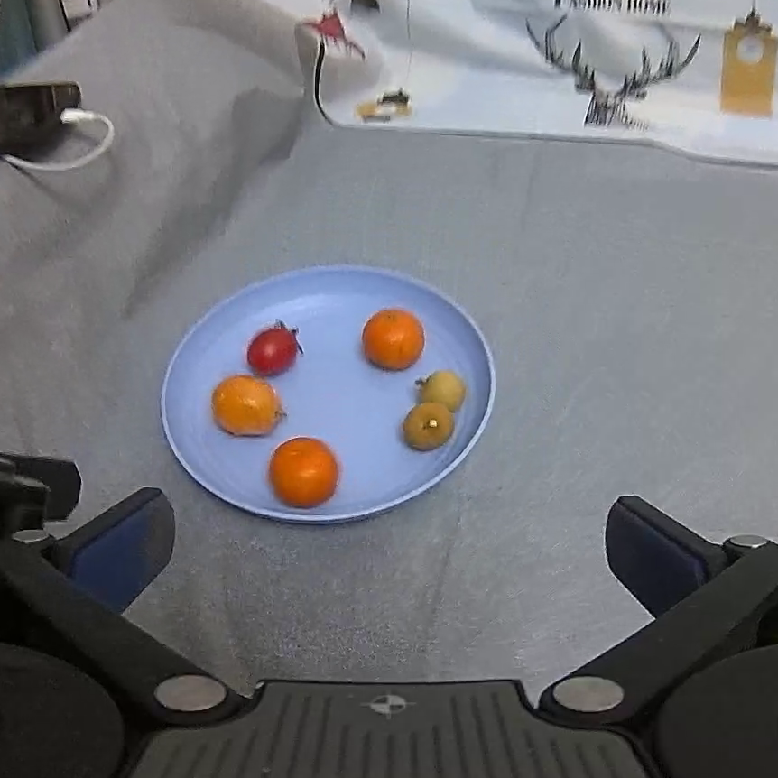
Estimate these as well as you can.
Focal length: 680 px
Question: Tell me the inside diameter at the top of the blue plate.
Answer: 186 millimetres

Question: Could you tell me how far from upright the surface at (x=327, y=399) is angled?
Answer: 88°

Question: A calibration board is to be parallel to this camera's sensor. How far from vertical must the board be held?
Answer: 50°

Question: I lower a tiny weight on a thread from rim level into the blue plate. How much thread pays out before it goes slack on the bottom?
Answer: 21 millimetres

